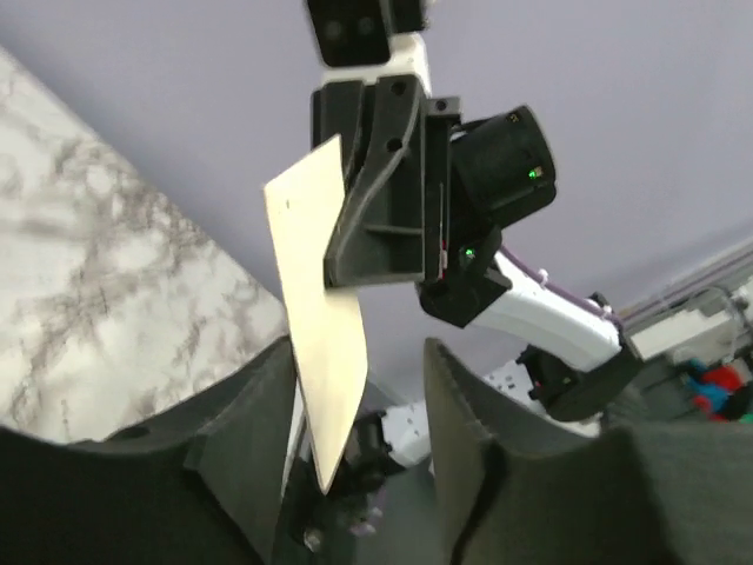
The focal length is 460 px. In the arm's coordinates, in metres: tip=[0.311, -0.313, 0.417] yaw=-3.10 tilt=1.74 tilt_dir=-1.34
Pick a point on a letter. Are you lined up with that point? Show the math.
Letter: at (312, 271)
Spot straight below the gripper: (321, 373)
Error right in the picture ≈ -0.023 m
Error up in the picture ≈ 0.018 m
Picture right, in the arm's axes = (cos(yaw), sin(yaw)) = (cos(-3.10), sin(-3.10)) = (-0.999, -0.042)
Picture up, in the arm's axes = (-sin(yaw), cos(yaw)) = (0.042, -0.999)
Move = error right × picture right + error up × picture up = -0.023 × (-0.999, -0.042) + 0.018 × (0.042, -0.999) = (0.024, -0.017) m
Goal = tip + move = (0.311, -0.313) + (0.024, -0.017) = (0.335, -0.330) m
Distance to move = √(0.024² + (-0.017)²) = 0.029 m
Lined up (within 0.02 m)? 0.029 ≥ 0.02, so no
